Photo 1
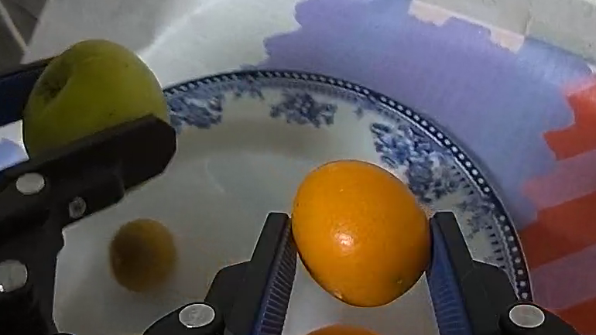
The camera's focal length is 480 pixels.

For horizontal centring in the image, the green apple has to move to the right.
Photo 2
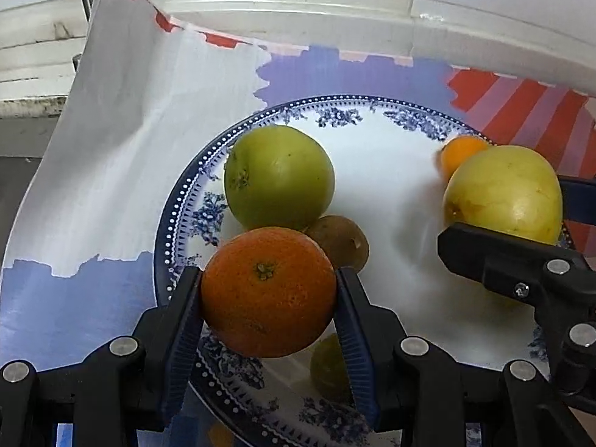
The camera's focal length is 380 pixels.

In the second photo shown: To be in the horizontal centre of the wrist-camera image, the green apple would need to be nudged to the left.
